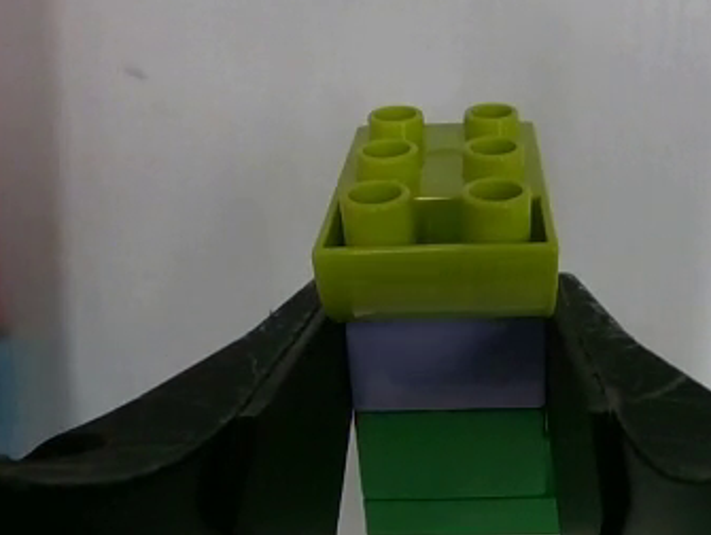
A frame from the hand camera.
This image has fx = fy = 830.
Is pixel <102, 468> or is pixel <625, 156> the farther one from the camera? Pixel <625, 156>
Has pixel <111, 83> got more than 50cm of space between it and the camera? Nope
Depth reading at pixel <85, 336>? 22.0cm
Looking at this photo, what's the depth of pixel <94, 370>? 22.3cm
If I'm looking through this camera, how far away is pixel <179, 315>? 21.7cm
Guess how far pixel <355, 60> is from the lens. 19.3cm
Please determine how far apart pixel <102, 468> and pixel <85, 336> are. 15.7cm
